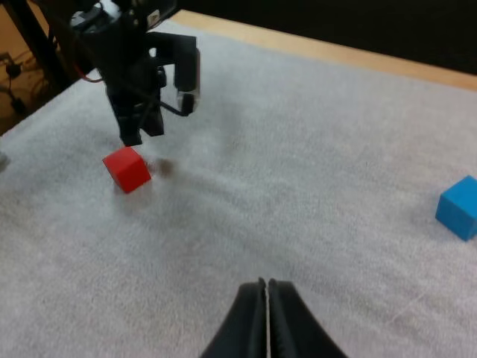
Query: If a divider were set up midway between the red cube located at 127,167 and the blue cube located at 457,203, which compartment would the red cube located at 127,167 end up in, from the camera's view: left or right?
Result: Left.
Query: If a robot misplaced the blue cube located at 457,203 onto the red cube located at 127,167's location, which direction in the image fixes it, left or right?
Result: Right.
